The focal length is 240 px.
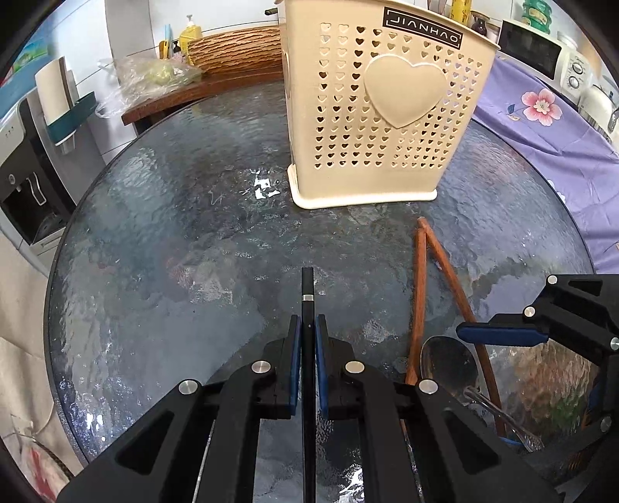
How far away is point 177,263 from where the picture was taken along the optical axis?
0.512ft

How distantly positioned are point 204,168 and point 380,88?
19.0 centimetres

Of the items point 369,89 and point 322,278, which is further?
point 322,278

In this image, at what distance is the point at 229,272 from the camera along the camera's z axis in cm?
15.3

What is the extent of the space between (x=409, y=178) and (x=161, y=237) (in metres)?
0.208

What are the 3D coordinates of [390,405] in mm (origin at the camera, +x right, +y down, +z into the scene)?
(24, 43, 58)

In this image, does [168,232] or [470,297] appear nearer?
[470,297]

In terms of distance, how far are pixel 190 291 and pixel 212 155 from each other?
0.168m

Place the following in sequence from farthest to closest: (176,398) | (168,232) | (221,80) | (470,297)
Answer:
(221,80)
(168,232)
(470,297)
(176,398)

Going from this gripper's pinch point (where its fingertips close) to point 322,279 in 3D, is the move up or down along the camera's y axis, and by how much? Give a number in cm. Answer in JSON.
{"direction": "up", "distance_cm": 2.2}

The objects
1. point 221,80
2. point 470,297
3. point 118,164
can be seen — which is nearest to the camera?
point 470,297

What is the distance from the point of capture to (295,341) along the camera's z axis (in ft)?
0.311

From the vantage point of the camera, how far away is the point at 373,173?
0.163 m

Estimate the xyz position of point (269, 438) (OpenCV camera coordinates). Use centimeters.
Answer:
(-2.1, 9.4, 9.8)

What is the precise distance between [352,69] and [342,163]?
0.070 metres

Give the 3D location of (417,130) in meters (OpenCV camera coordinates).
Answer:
(0.073, -0.088, 0.132)

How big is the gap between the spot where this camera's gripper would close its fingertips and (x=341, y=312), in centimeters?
2.2

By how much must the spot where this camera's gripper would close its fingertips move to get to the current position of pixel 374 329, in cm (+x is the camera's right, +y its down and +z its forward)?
(3.9, 0.6, 0.3)

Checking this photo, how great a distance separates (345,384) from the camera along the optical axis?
7.3 cm

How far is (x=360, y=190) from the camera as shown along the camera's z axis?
17.7cm

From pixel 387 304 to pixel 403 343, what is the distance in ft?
0.090

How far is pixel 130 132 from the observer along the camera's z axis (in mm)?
515

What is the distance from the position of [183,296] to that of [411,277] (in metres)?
0.156

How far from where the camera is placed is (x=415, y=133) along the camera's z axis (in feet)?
0.439

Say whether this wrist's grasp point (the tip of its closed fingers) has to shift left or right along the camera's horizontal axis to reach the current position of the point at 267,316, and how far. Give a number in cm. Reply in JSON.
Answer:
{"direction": "left", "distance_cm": 2.5}

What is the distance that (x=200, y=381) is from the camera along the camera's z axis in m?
0.113

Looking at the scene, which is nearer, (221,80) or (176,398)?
(176,398)
